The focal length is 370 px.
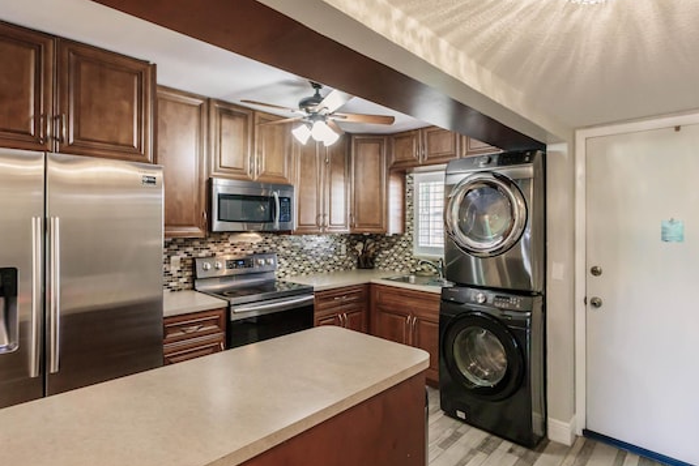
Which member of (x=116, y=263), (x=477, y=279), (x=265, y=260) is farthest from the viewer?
(x=265, y=260)

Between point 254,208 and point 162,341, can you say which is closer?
point 162,341

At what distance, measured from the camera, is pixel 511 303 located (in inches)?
95.0

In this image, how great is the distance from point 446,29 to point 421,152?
220 cm

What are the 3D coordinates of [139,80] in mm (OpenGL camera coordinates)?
(-1176, 860, -2144)

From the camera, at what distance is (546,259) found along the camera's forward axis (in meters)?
2.53

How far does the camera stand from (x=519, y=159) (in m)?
2.45

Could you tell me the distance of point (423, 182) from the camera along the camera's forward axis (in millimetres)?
3966

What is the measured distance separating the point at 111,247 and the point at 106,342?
1.61ft

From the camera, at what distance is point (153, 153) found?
2.21 meters

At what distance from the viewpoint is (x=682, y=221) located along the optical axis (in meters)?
2.14

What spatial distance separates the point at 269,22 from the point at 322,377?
995mm

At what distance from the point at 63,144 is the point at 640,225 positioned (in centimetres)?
330

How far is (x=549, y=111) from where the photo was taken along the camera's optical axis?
2141mm

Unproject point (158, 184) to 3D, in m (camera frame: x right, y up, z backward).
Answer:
(-1.07, 0.27, -2.16)

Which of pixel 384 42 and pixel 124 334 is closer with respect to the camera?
pixel 384 42

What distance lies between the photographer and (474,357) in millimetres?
2710

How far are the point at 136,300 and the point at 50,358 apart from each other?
42cm

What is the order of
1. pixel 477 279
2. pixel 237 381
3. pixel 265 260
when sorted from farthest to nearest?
pixel 265 260 > pixel 477 279 > pixel 237 381

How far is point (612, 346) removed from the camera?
241 cm

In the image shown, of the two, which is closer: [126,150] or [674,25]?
[674,25]

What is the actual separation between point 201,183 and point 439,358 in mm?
2183

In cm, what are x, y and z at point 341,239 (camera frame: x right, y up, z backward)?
(-8, -7, -408)
